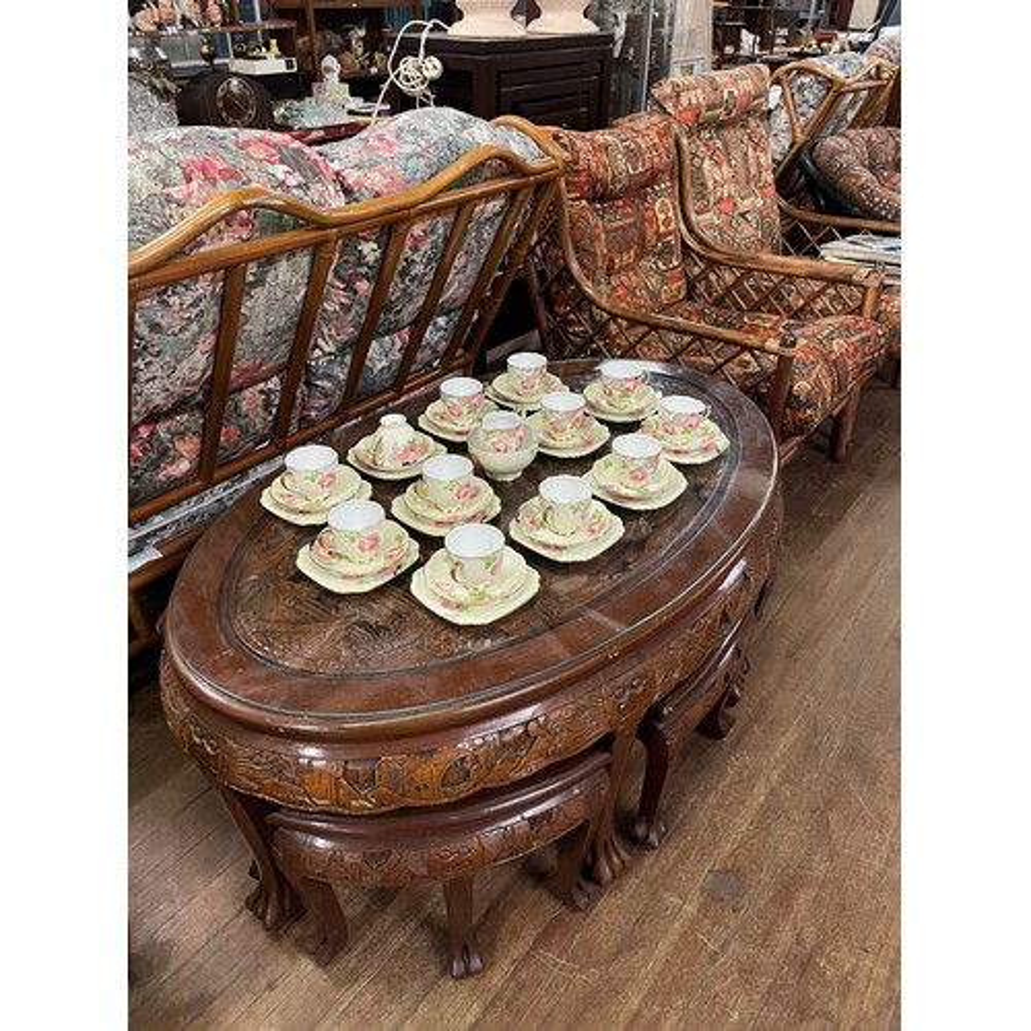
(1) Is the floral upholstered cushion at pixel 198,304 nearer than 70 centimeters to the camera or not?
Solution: No
